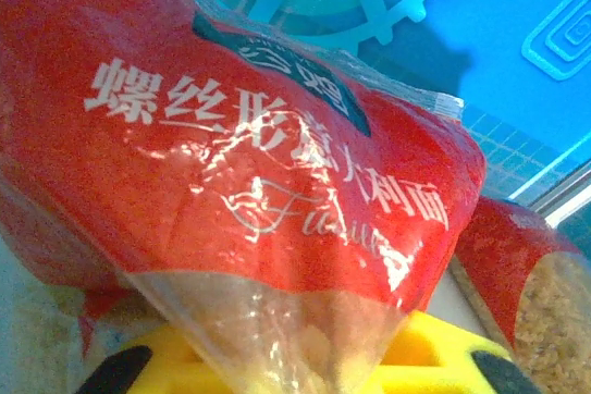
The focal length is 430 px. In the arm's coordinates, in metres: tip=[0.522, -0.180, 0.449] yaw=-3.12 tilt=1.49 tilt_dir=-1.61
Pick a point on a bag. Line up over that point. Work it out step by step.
Bag: at (155, 144)
Spot straight below the gripper: (309, 305)
Error right in the image ≈ -0.045 m
Error up in the image ≈ -0.006 m (measured in the arm's xy plane; from this camera angle, the point appears above the landing spot)
Image right, in the arm's axes = (cos(yaw), sin(yaw)) = (cos(-3.12), sin(-3.12)) = (-1.000, -0.022)
Image up, in the arm's axes = (-sin(yaw), cos(yaw)) = (0.022, -1.000)
Move = error right × image right + error up × image up = -0.045 × (-1.000, -0.022) + (-0.006) × (0.022, -1.000) = (0.045, 0.007) m
New position = tip + move = (0.522, -0.180) + (0.045, 0.007) = (0.567, -0.173) m
Length of the move = √(0.045² + 0.007²) = 0.046 m
Already lined up (within 0.02 m)? 0.046 ≥ 0.02, so no
